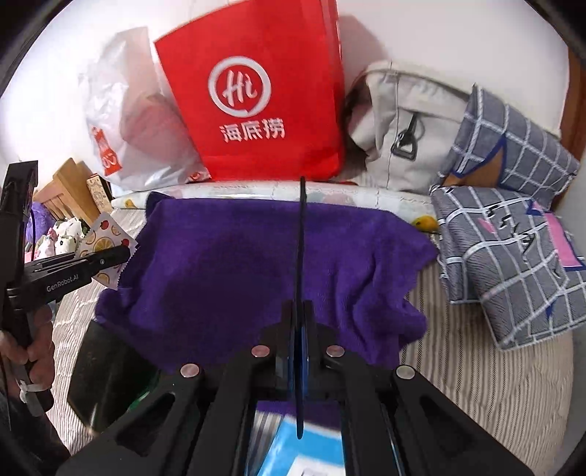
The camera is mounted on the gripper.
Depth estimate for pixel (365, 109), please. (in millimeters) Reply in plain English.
Pixel (365, 109) is at a depth of 253 millimeters.
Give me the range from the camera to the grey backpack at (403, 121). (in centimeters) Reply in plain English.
In camera coordinates, the grey backpack at (403, 121) has a depth of 22.2 centimeters.
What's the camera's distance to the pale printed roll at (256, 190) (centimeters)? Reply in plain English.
The range from the camera to the pale printed roll at (256, 190) is 27.4 centimeters.
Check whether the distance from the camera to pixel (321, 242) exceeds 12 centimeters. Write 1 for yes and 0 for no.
1
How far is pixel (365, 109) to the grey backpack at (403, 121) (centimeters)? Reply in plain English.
The distance of pixel (365, 109) from the grey backpack at (403, 121) is about 5.8 centimeters.
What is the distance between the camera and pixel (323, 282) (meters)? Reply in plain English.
Along the camera's viewing axis, pixel (323, 282) is 0.222 meters out.
